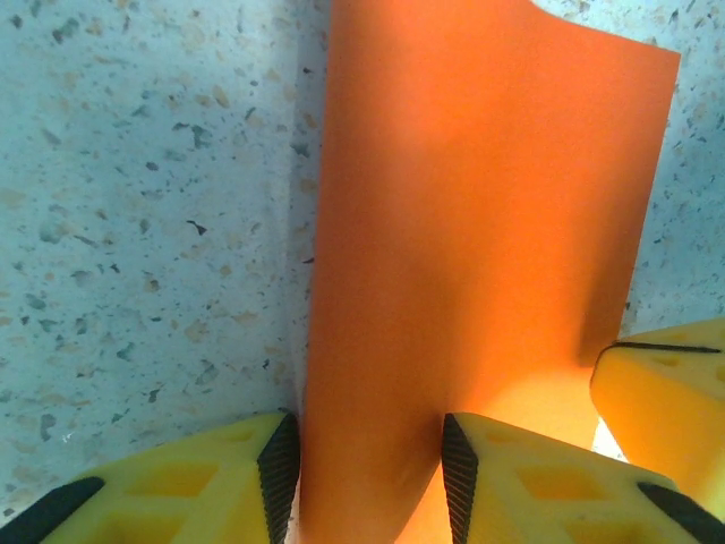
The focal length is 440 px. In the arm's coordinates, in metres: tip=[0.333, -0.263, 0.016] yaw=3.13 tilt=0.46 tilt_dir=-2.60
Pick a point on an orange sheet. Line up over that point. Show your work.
Orange sheet: pixel (494, 127)
Spot straight below the gripper: (368, 433)
Offset right in the image ≈ 0.026 m
Offset up in the image ≈ 0.062 m
Image right, in the arm's axes = (cos(yaw), sin(yaw)) = (cos(3.13), sin(3.13)) = (-1.000, 0.012)
Image up, in the arm's axes = (-sin(yaw), cos(yaw)) = (-0.012, -1.000)
Move = offset right * image right + offset up * image up = 0.026 * (-1.000, 0.012) + 0.062 * (-0.012, -1.000) = (-0.027, -0.062) m
New position = tip + move = (0.333, -0.263) + (-0.027, -0.062) = (0.306, -0.325) m
Distance to move = sqrt((-0.027)^2 + (-0.062)^2) = 0.068 m
Lined up already (within 0.02 m)? 0.068 >= 0.02, so no
